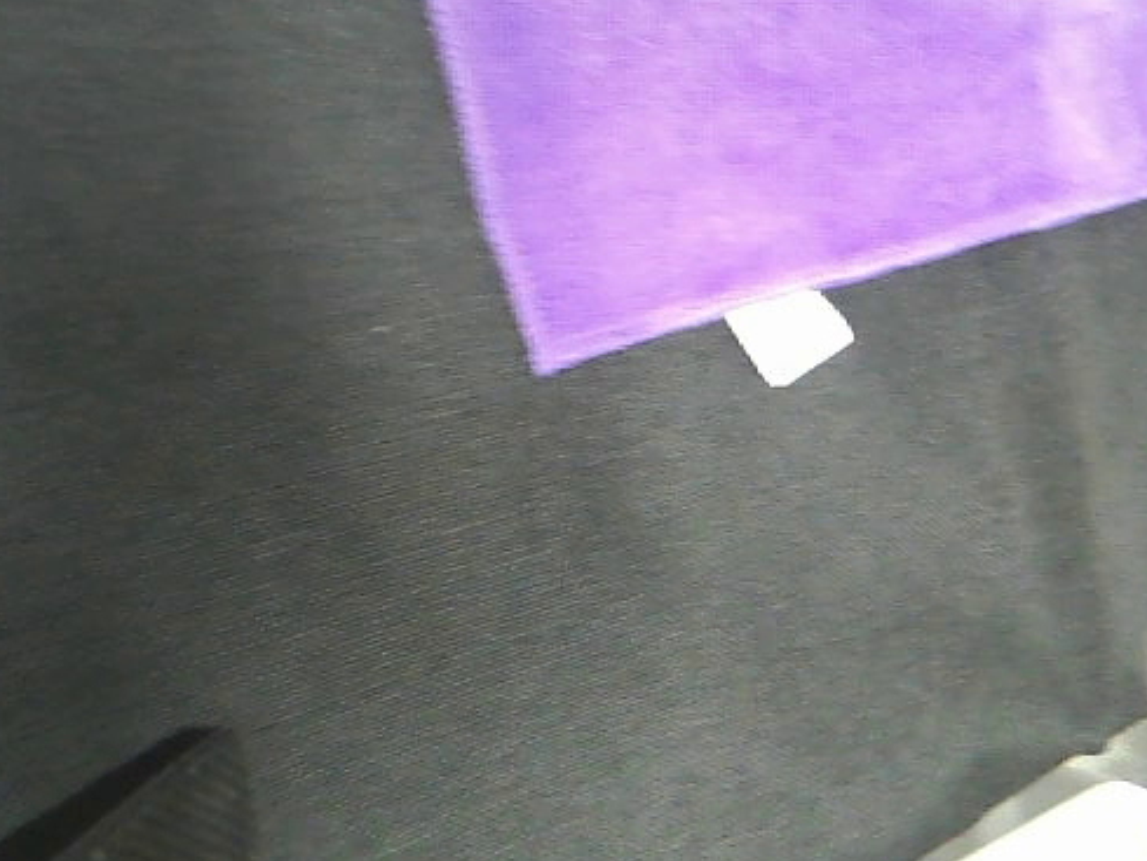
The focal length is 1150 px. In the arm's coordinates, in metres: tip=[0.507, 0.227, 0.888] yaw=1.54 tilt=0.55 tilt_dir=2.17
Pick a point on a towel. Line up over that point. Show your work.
Towel: at (908, 134)
Where the gripper would land: (398, 610)
Offset right in the picture ≈ 0.136 m
Offset up in the picture ≈ 0.122 m
Picture right, in the arm's axes = (cos(yaw), sin(yaw)) = (cos(1.54), sin(1.54)) = (0.031, 1.000)
Picture up, in the arm's axes = (-sin(yaw), cos(yaw)) = (-1.000, 0.031)
Move = offset right × picture right + offset up × picture up = 0.136 × (0.031, 1.000) + 0.122 × (-1.000, 0.031) = (-0.118, 0.140) m
Goal = tip + move = (0.507, 0.227) + (-0.118, 0.140) = (0.389, 0.367) m
Distance to move = √((-0.118)² + 0.140²) = 0.183 m
Lined up to begin with (within 0.02 m)? 0.183 ≥ 0.02, so no
